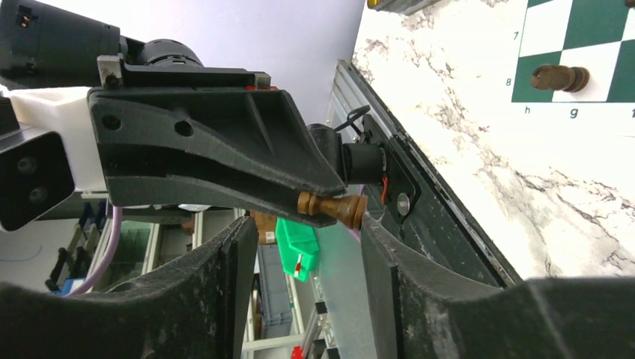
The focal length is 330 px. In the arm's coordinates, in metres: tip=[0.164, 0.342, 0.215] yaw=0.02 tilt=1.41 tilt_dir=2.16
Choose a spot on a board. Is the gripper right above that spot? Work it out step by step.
Board: at (576, 33)
Going straight down, the gripper lands at: (616, 218)
Offset right in the image ≈ -0.006 m
Offset up in the image ≈ 0.128 m
Image right, in the arm's axes = (cos(yaw), sin(yaw)) = (cos(0.02), sin(0.02)) = (1.000, 0.020)
Image up, in the arm's axes = (-sin(yaw), cos(yaw)) = (-0.020, 1.000)
Move = offset right × image right + offset up × image up = -0.006 × (1.000, 0.020) + 0.128 × (-0.020, 1.000) = (-0.009, 0.128) m
Goal = tip + move = (0.164, 0.342) + (-0.009, 0.128) = (0.155, 0.470) m
Length of the move = √((-0.009)² + 0.128²) = 0.128 m
Lined up (within 0.02 m)? 0.128 ≥ 0.02, so no
